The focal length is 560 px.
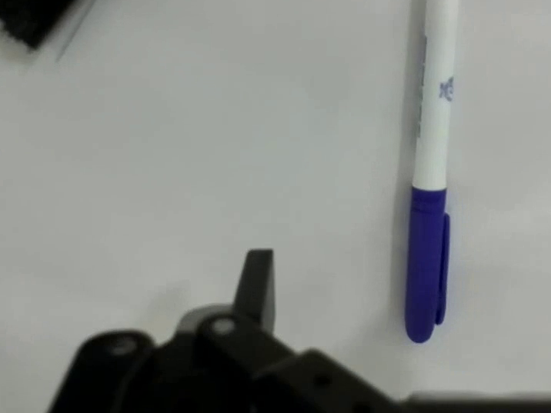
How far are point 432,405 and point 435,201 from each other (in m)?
0.118

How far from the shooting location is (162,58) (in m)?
0.197

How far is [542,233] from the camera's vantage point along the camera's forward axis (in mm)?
213

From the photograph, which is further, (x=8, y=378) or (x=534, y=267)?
(x=8, y=378)

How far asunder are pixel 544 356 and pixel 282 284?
0.116 metres

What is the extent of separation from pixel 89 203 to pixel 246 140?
0.064 metres

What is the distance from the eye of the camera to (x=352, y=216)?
21.4cm

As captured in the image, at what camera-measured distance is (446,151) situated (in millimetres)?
199

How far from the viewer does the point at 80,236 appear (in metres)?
0.221

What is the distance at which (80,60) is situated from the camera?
198 millimetres

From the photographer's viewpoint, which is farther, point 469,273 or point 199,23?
point 469,273

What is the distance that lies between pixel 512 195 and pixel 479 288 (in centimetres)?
4.0

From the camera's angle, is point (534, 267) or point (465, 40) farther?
point (534, 267)

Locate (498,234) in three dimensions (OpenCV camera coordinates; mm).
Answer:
(87, 11, 214)

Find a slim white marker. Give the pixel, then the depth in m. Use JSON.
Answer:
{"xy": [437, 96], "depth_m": 0.192}

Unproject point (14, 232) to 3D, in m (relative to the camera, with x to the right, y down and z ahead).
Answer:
(-0.098, 0.010, 0.221)

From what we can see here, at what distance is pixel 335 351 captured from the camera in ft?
0.770

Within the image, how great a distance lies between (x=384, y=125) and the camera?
0.201 meters

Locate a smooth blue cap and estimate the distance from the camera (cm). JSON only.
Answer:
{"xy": [423, 296], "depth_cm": 21.5}
